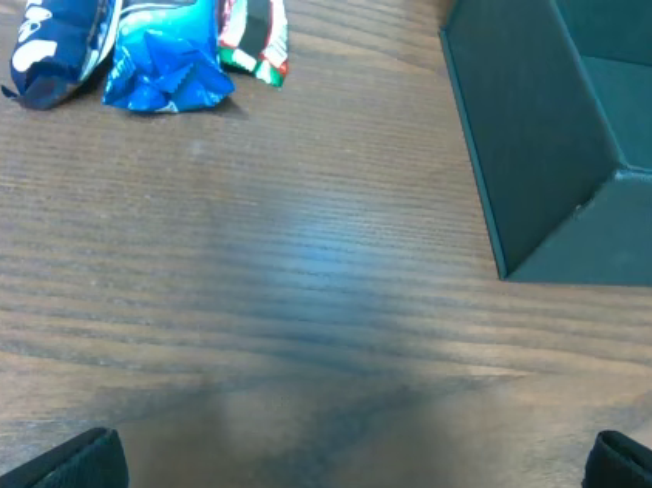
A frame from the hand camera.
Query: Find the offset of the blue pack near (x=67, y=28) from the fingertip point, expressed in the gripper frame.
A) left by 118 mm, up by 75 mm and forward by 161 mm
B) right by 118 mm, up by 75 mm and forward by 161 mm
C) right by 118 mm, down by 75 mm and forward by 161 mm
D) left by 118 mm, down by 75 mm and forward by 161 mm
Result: A
